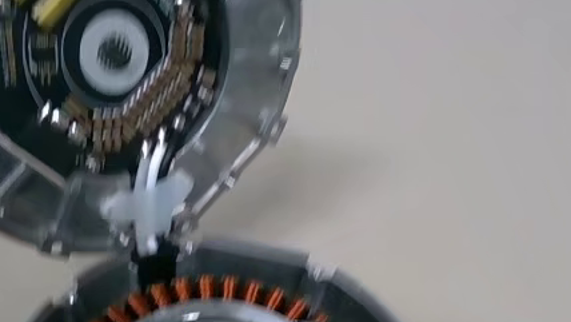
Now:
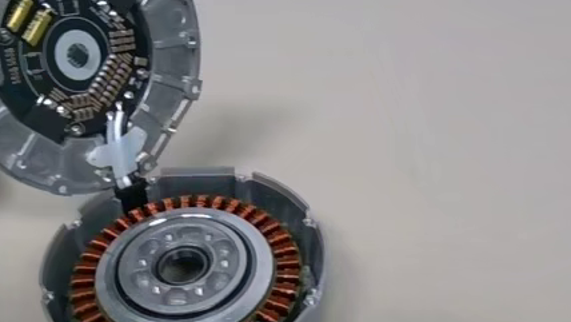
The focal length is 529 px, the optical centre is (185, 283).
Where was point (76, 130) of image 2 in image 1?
[92, 165]
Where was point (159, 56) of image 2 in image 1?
[234, 75]
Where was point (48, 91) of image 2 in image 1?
[58, 102]
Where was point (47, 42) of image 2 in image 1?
[69, 27]
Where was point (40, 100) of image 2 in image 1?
[44, 115]
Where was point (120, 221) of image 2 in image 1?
[133, 301]
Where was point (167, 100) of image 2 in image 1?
[232, 139]
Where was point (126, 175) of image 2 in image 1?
[152, 237]
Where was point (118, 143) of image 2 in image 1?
[149, 192]
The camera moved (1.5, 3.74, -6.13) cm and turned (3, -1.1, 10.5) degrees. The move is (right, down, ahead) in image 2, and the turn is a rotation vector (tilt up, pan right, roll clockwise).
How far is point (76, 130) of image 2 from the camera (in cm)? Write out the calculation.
Same point in image 1: (92, 165)
Lens distortion: small
With the camera's turn undone = (92, 165) rotated by (-3, 1.1, -10.5) degrees = (86, 212)
Disparity in y = 212 - 130 = 82 px
Pixels from centre = 212 - 283 = -71 px
Depth = (focal length · move down - pixels from centre · move ahead) / disparity = (529 · 3.74 - (-71) · (-6.13)) / 82 = (1978.46 - 435.23) / 82 = 1543.23 / 82 = 18.8 cm
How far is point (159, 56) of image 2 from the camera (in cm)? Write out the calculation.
Same point in image 1: (234, 75)
Lens distortion: small
With the camera's turn undone = (234, 75) rotated by (-3, 1.1, -10.5) degrees = (208, 100)
Disparity in x = 208 - 159 = 49 px
Pixels from centre = 208 - 185 = 23 px
Depth = (focal length · move right - pixels from centre · move ahead) / disparity = (529 · 1.5 - 23 · (-6.13)) / 49 = (793.5 - (-140.99)) / 49 = 934.49 / 49 = 19.1 cm
